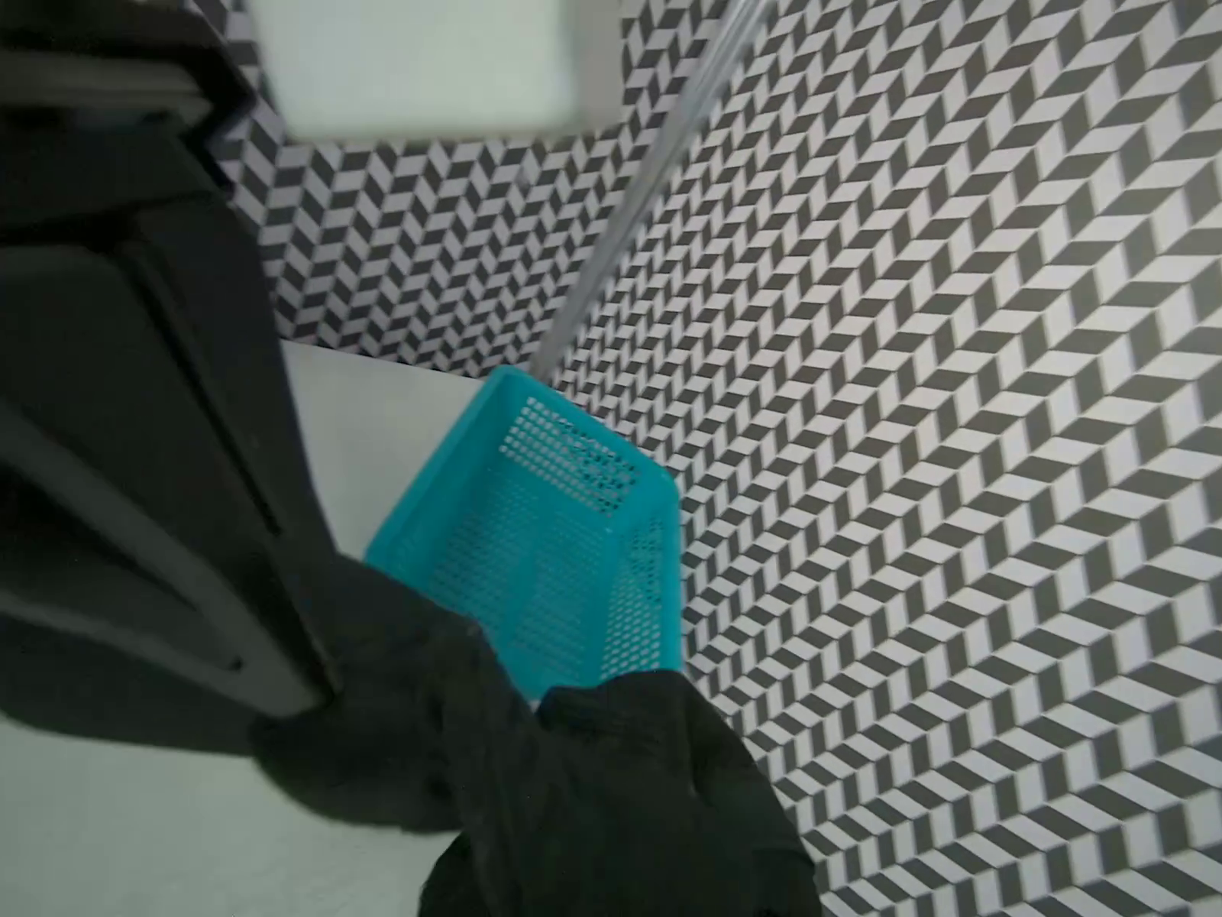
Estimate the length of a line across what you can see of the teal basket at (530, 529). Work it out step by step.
True size: about 26.8 cm
Edge pixels: (428, 461), (680, 644)
Size in the image = sqrt((680 - 428)^2 + (644 - 461)^2) = 311 px
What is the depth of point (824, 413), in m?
0.504
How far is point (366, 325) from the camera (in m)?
0.652
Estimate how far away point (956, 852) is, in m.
0.409
